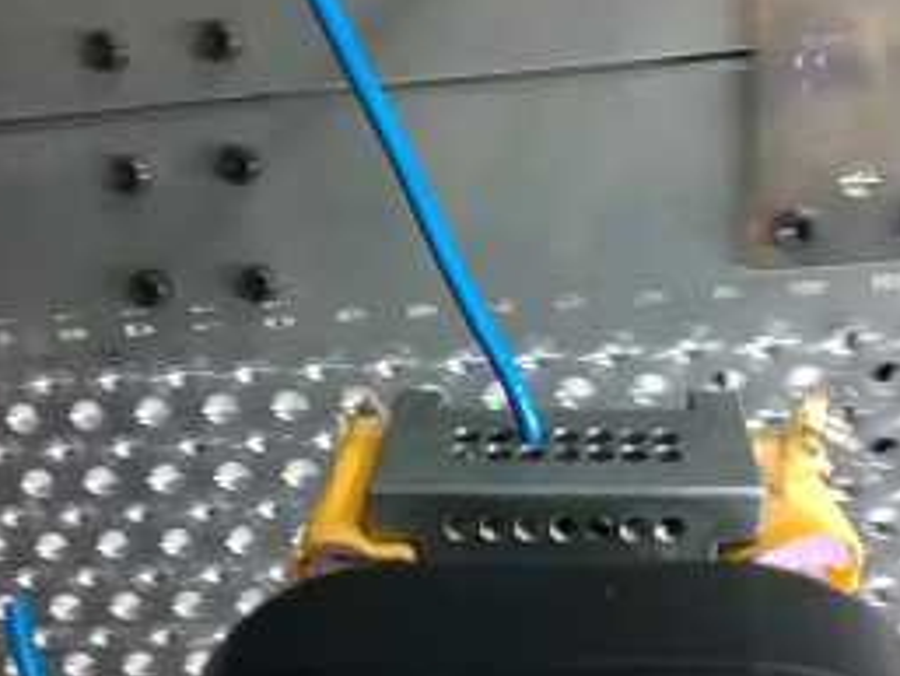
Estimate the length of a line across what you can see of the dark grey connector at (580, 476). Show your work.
Physical size ≈ 4.4 cm
Opposite edges: (373, 474), (758, 478)
Size in pixels = √((758 − 373)² + (478 − 474)²) = 385 px
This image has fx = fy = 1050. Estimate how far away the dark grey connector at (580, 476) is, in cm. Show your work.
Depth = focal length × physical size ÷ size in pixels = 1050 × 4.4 ÷ 385 = 12.0 cm
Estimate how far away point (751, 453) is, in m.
0.122
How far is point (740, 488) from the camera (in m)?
0.116
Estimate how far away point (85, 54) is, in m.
0.269
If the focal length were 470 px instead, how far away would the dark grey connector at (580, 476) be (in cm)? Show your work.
Depth = focal length × physical size ÷ size in pixels = 470 × 4.4 ÷ 385 = 5.4 cm
